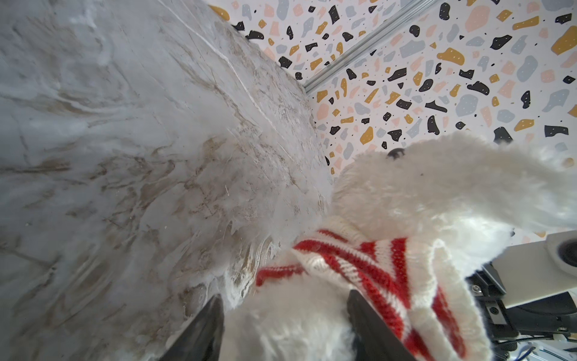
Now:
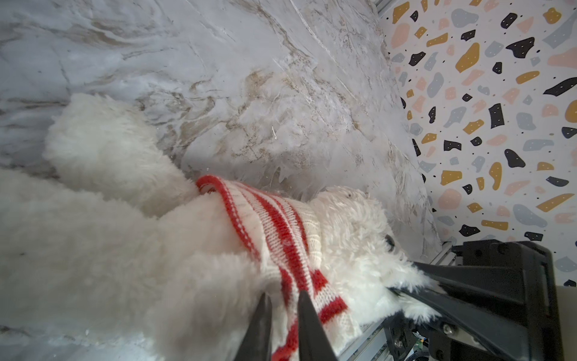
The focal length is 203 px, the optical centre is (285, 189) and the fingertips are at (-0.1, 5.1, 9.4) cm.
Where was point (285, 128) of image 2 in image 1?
[236, 185]
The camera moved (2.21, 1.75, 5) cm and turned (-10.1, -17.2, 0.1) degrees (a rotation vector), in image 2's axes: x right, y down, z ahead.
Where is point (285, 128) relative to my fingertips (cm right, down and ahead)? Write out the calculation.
Match in image 1: (236, 185)
Lens distortion: small, but non-square pixels can throw off triangulation
Depth: about 30.5 cm
Right of the camera: about 0.1 cm
Down from the camera: about -8.7 cm
From the fingertips = (right, down, depth) - fingertips = (0.1, -8.7, 30.5) - (-0.1, 5.1, 9.4) = (0.2, -13.8, 21.1) cm
Between the fingers? no
